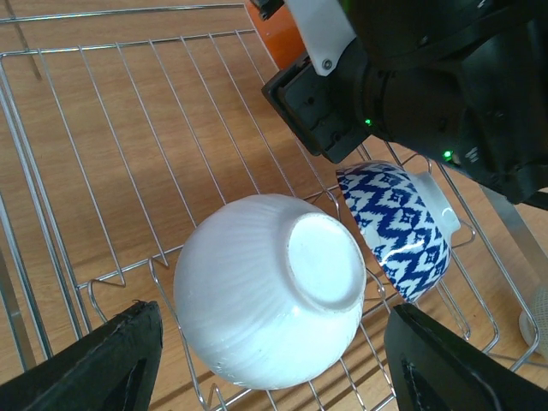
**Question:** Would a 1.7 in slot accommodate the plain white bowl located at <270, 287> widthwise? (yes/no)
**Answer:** no

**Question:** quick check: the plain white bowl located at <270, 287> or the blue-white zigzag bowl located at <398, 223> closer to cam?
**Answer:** The plain white bowl is nearer.

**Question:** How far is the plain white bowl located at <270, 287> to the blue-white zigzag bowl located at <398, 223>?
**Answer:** It comes to 0.100 m.

